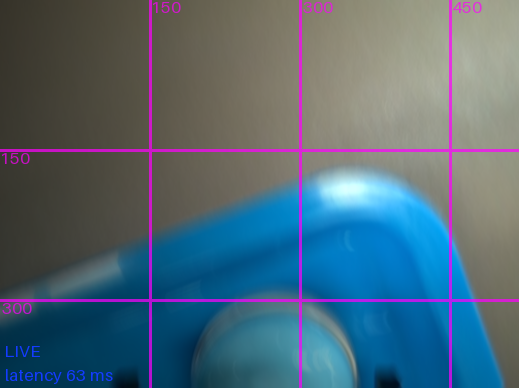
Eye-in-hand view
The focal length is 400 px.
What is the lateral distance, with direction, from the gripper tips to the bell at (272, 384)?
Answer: right: 0.7cm
